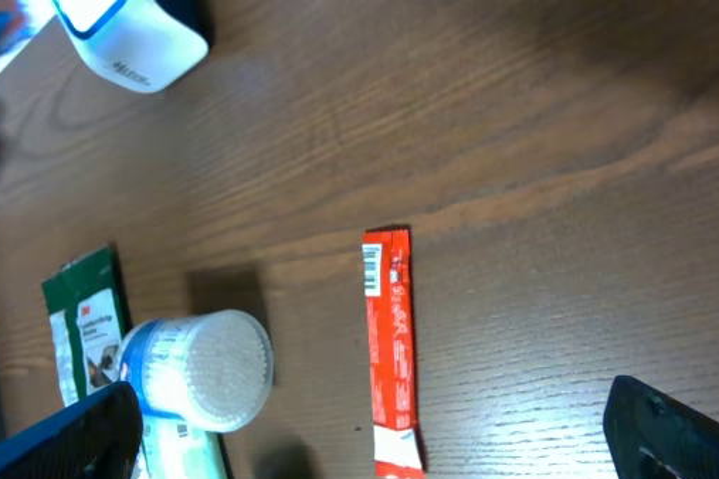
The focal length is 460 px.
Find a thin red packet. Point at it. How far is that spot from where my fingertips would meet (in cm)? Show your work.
Where the fingertips would meet: pixel (363, 421), depth ~ 9.5 cm
Thin red packet: pixel (386, 245), depth ~ 28.8 cm
Forward = object depth - fingertip depth = 28.8 - 9.5 = 19.3 cm
Right of the fingertips ~ 1.4 cm
Down from the fingertips ~ -3.9 cm
Total distance = sqrt(forward**2 + right**2 + down**2) = sqrt(19.3**2 + 1.4**2 + (-3.9)**2) = 19.7 cm
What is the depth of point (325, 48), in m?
0.311
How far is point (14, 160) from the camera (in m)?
0.531
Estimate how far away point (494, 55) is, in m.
0.256
